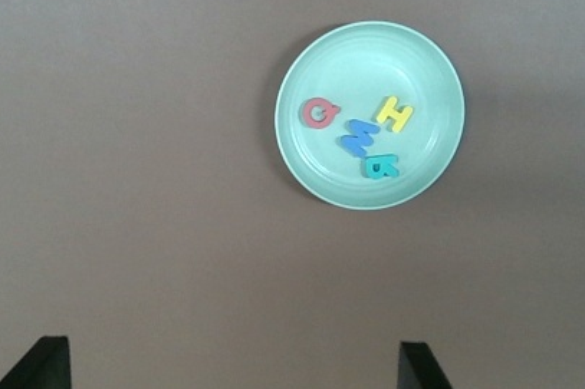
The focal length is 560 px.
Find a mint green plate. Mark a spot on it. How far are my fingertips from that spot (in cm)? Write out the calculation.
Where the fingertips would meet: pixel (235, 370), depth ~ 16.4 cm
Mint green plate: pixel (362, 63), depth ~ 59.0 cm
Ahead = object depth - fingertip depth = 59.0 - 16.4 = 42.6 cm
Right of the fingertips ~ 10.8 cm
Down from the fingertips ~ -16.4 cm
Straight-line distance = sqrt(ahead**2 + right**2 + down**2) = sqrt(42.6**2 + 10.8**2 + (-16.4)**2) = 46.9 cm
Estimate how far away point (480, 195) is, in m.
0.63
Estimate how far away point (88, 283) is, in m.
0.64
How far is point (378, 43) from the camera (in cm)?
58.4
